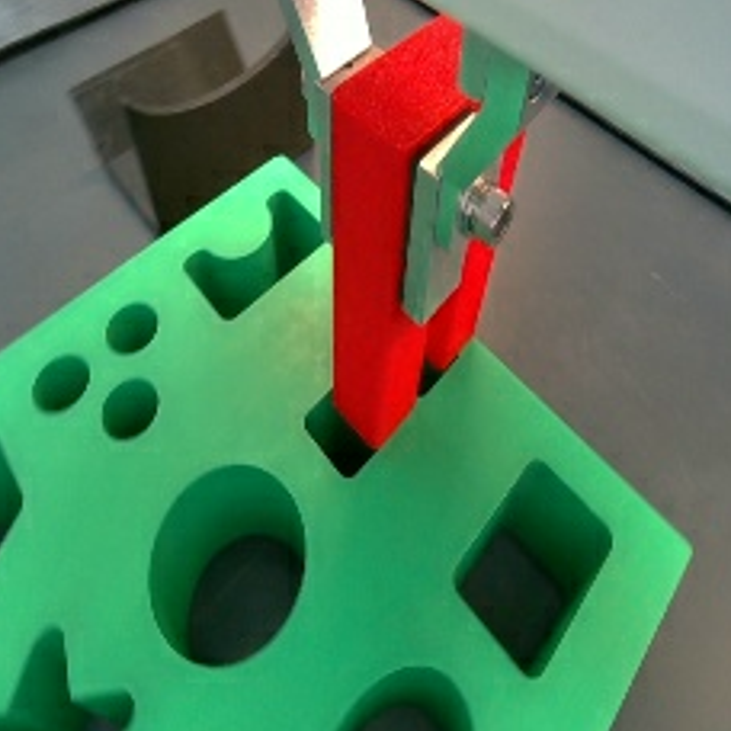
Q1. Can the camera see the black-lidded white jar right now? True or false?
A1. False

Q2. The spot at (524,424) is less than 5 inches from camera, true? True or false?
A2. False

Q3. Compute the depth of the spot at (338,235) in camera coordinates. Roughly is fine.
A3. The spot at (338,235) appears at a camera distance of 6 inches.

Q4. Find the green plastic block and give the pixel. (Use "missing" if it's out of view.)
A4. (642,553)

